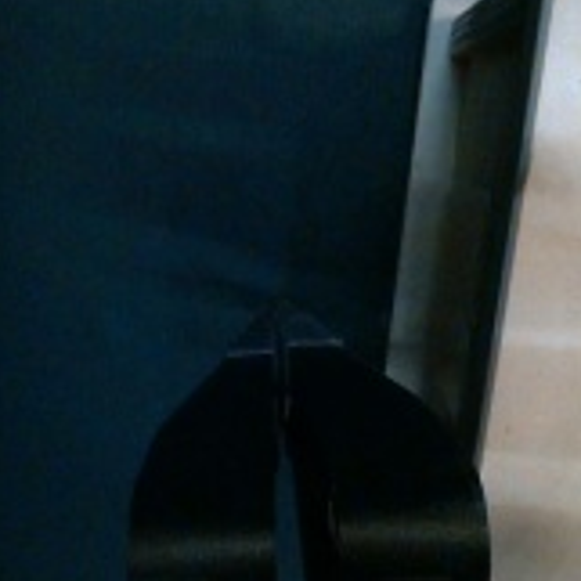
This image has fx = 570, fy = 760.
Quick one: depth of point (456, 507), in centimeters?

The depth is 7.4 cm.

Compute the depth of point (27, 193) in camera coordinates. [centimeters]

Depth: 24.7 cm.

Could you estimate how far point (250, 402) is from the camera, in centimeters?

9.8 cm or so.

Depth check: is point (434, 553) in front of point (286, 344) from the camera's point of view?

Yes.

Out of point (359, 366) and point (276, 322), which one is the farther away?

Looks like point (276, 322).

